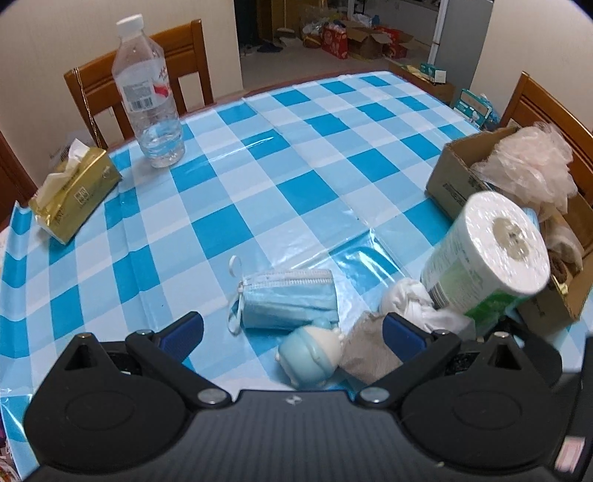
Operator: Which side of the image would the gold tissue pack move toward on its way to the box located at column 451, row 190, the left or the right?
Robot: right
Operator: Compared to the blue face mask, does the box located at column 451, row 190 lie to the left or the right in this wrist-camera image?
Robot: right
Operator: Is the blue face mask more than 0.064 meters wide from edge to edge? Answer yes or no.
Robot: no
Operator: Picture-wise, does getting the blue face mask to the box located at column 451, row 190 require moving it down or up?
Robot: up
